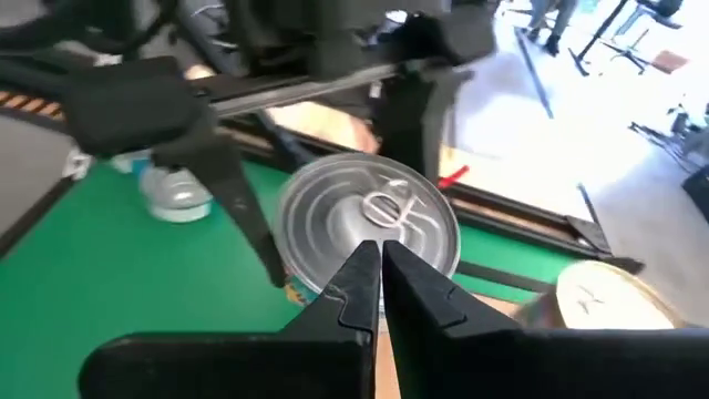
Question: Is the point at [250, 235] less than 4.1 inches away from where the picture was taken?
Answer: no

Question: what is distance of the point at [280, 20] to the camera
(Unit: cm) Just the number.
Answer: 14.6

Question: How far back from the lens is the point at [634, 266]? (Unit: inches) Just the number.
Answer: 22.8

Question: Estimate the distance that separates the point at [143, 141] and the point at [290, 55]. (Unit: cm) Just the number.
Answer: 6.6

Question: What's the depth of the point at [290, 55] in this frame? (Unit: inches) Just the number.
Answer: 5.9

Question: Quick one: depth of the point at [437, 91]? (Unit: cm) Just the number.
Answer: 17.7

